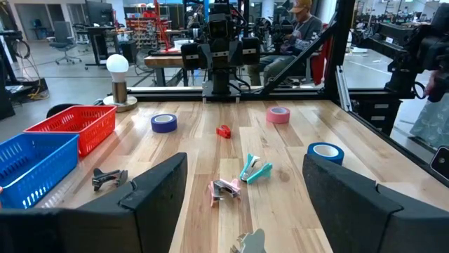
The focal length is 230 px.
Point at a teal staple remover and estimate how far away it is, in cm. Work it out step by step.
Location: (250, 176)
Endpoints: (244, 167), (269, 176)
Apparent size = √((269 − 244)² + (176 − 167)²) = 27 px
Real size ≈ 4.5 cm
Depth = focal length × real size / apparent size = 230 × 4.5 / 27 = 38.3 cm
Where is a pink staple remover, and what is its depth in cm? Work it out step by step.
Location: (219, 185)
Endpoints: (210, 193), (239, 188)
Apparent size = √((239 − 210)² + (193 − 188)²) = 29 px
Real size ≈ 4.3 cm
Depth = focal length × real size / apparent size = 230 × 4.3 / 29 = 34.1 cm
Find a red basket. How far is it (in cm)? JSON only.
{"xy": [91, 125], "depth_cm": 45.4}
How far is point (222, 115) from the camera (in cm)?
63.8
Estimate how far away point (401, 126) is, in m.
2.298
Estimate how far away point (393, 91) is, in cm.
72.3
